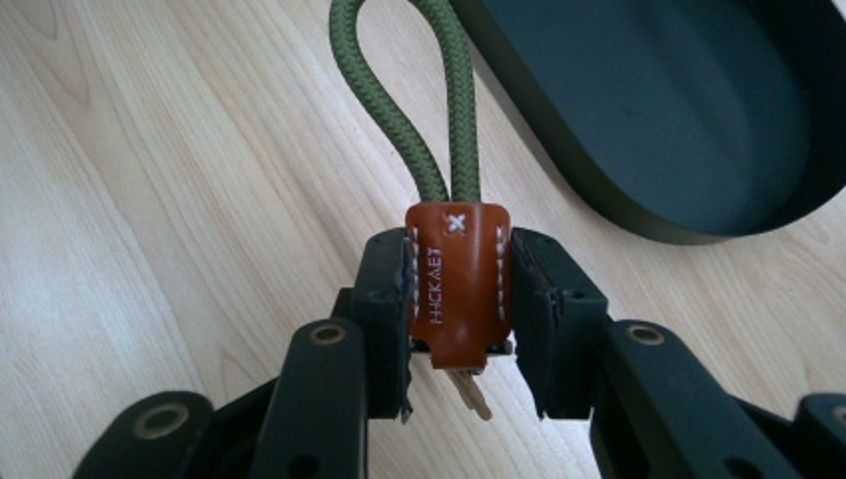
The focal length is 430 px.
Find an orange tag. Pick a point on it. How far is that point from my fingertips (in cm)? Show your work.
Where the fingertips would meet: at (456, 272), depth ≈ 11.2 cm
Orange tag: at (459, 232), depth ≈ 9.7 cm
Forward = object depth − fingertip depth = 9.7 − 11.2 = -1.5 cm
Right of the fingertips ≈ 0.0 cm
Down from the fingertips ≈ -1.0 cm
Distance = √(forward² + right² + down²) = √((-1.5)² + 0.0² + (-1.0)²) = 1.8 cm
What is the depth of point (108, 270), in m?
0.20
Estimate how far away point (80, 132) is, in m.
0.21
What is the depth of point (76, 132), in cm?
20.9
